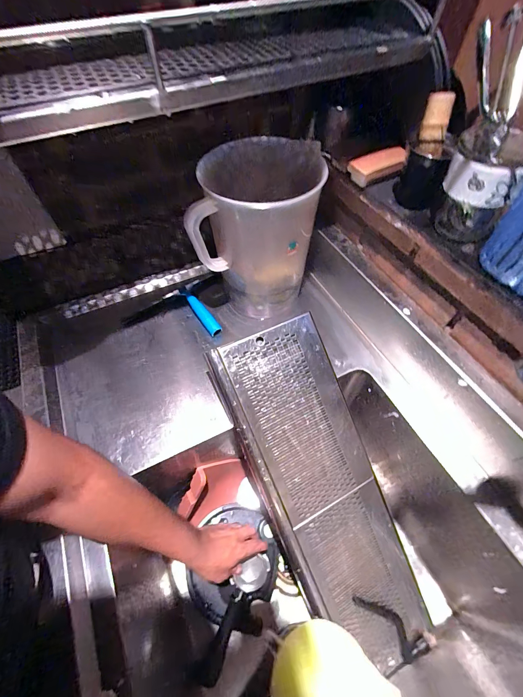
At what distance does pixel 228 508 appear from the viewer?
681 millimetres

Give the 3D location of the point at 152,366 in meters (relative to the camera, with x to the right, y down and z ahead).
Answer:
(-0.213, 0.036, 0.589)

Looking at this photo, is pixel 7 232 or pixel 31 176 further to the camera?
pixel 7 232

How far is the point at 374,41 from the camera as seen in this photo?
32.8 centimetres

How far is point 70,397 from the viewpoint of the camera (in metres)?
0.537

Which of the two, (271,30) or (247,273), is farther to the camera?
(247,273)

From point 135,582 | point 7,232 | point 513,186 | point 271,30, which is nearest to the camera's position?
point 271,30

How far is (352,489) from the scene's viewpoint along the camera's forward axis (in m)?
0.541

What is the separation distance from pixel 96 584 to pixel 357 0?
0.699 m

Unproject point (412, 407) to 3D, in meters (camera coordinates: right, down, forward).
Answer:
(0.273, 0.107, 0.549)

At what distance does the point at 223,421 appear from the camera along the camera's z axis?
519mm

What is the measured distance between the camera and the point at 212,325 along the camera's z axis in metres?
0.602

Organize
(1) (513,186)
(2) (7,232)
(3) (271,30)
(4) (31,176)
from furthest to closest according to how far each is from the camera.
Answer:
(2) (7,232), (4) (31,176), (1) (513,186), (3) (271,30)

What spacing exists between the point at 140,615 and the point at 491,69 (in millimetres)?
974

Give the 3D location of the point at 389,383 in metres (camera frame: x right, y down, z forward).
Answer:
(0.239, 0.066, 0.568)

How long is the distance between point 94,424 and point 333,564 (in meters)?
0.477

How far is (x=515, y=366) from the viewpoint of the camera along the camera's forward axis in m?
0.411

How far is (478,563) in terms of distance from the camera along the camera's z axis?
1.824 ft

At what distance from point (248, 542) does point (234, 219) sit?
0.535 metres

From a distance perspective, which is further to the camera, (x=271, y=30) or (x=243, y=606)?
(x=243, y=606)

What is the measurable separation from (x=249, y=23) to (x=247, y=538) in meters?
0.680

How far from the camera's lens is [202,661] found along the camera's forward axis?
1.768ft

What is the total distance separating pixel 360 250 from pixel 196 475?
54.0cm
